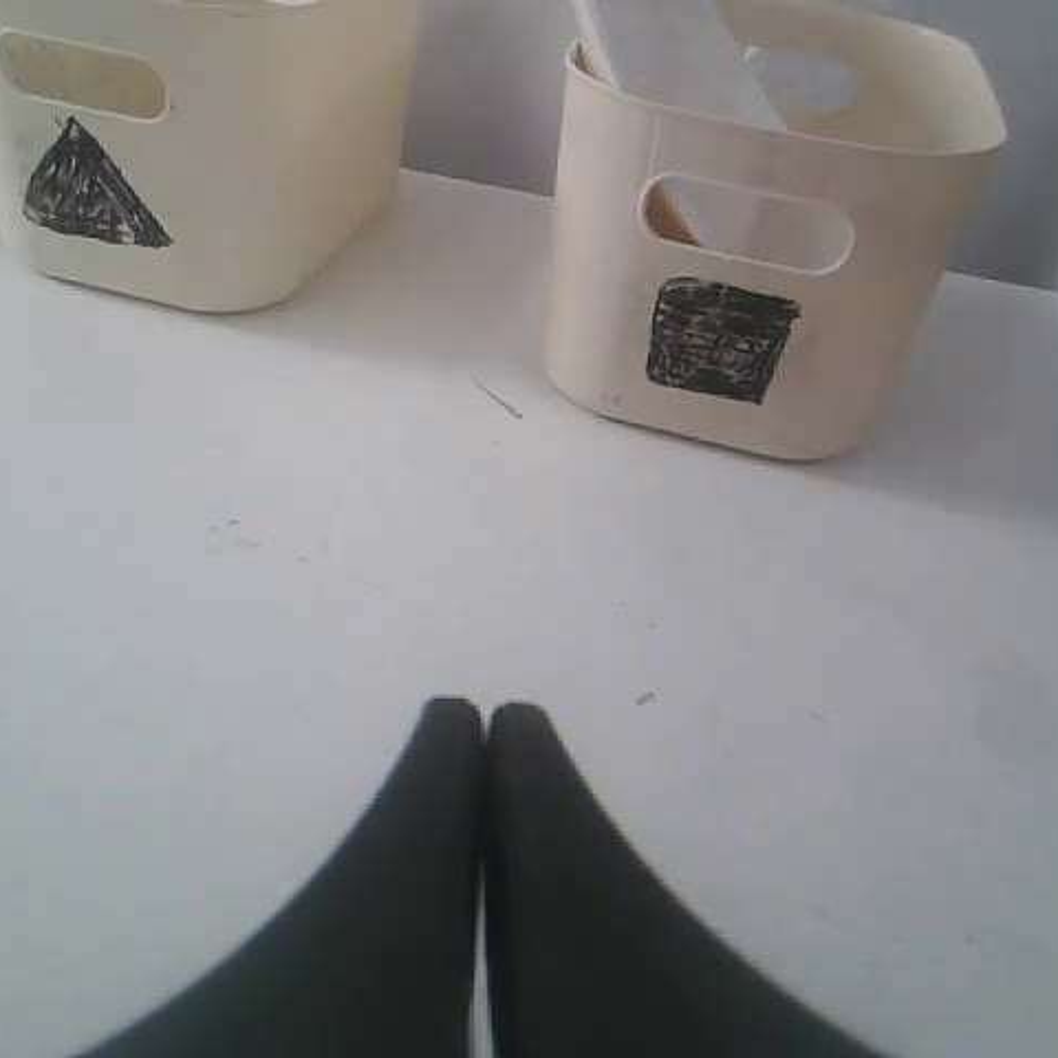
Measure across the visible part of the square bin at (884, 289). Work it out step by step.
Physical size ≈ 15.0 cm
Opposite edges: (557, 170), (944, 266)
Size in the image = √((944 - 557)² + (266 - 170)²) = 399 px
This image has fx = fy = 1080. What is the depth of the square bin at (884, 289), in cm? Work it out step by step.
Distance = focal length · physical size / size in the image = 1080 · 15.0 / 399 = 40.6 cm
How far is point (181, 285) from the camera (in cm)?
52.1
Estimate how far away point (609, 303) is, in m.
0.446
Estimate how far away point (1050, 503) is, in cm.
47.5
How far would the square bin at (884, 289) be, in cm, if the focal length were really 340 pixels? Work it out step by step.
Distance = focal length · physical size / size in the image = 340 · 15.0 / 399 = 12.8 cm
